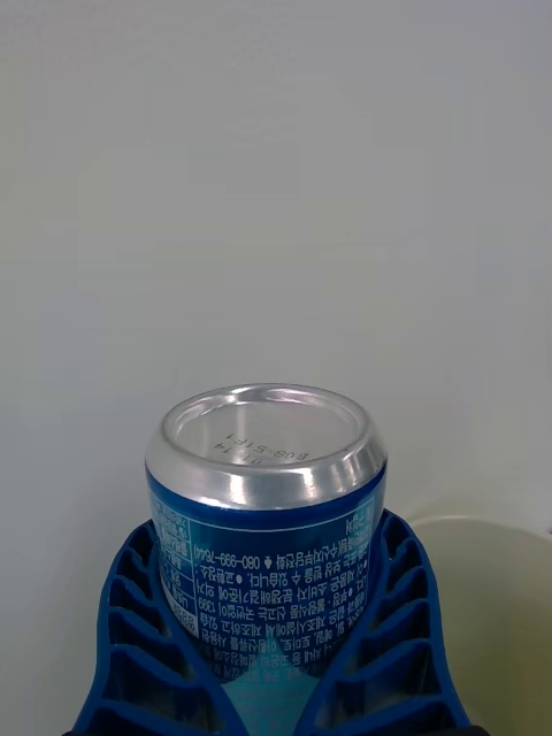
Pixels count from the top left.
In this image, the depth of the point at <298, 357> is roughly 25.6 cm.
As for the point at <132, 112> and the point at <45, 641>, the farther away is the point at <45, 641>.
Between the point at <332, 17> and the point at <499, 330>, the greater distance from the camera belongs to the point at <499, 330>.
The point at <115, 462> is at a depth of 21.4 cm.
